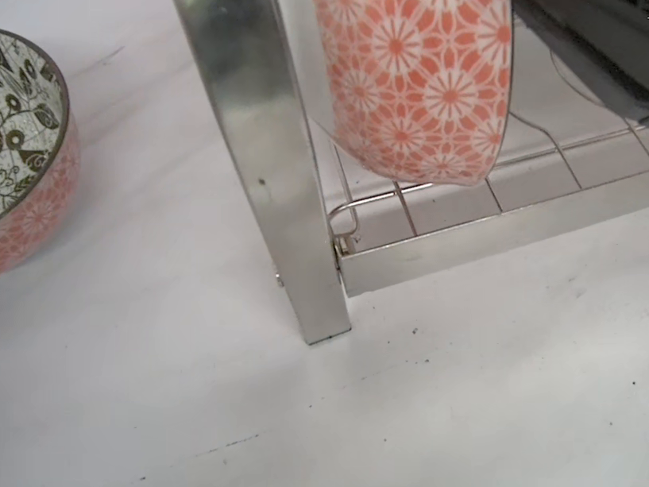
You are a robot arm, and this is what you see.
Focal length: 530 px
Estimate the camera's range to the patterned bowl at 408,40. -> The patterned bowl at 408,40 appears at a camera distance of 127 mm.
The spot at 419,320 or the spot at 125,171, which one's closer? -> Between the spot at 125,171 and the spot at 419,320, the lens is nearest to the spot at 419,320.
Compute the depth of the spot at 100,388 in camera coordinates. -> The spot at 100,388 has a depth from the camera of 245 mm.
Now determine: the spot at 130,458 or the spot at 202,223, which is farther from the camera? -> From the camera's viewpoint, the farther of the spot at 130,458 and the spot at 202,223 is the spot at 202,223.
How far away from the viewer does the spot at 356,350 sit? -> From the look of it, the spot at 356,350 is 237 mm from the camera.
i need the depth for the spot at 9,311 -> The distance from the camera to the spot at 9,311 is 267 mm.
